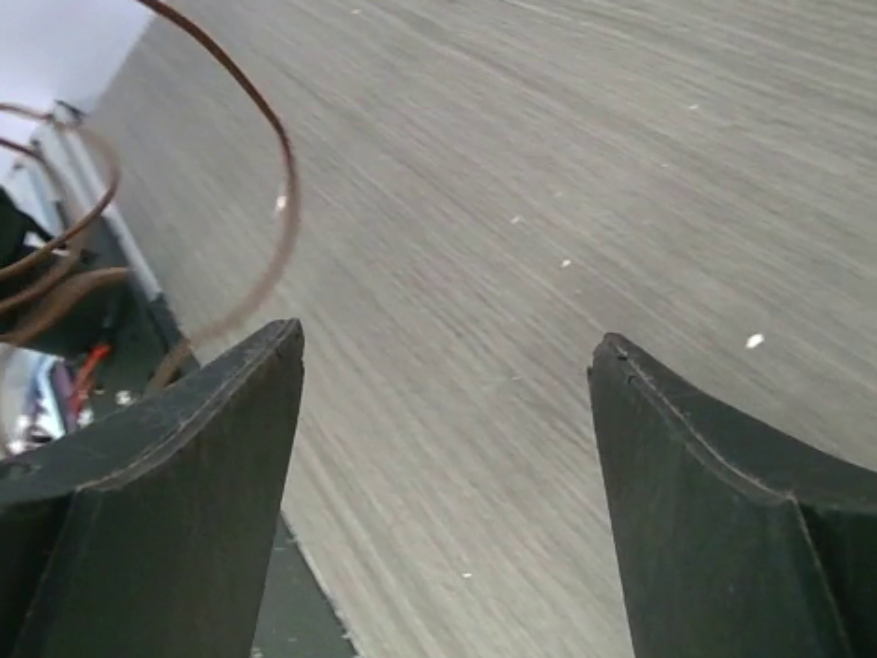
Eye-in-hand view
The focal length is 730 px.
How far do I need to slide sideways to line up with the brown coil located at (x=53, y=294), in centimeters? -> 23.8 cm to the left
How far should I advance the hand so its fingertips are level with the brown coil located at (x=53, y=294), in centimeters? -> about 17.6 cm
